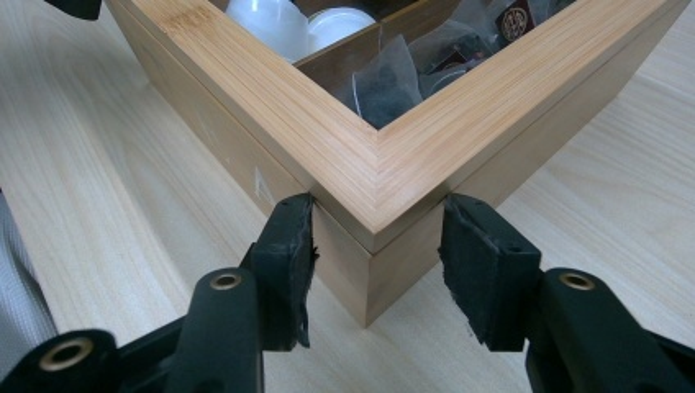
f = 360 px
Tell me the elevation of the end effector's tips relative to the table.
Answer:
~6.4 centimetres.
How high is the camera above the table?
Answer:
~16.0 centimetres.
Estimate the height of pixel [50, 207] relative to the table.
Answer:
~0.0 centimetres.
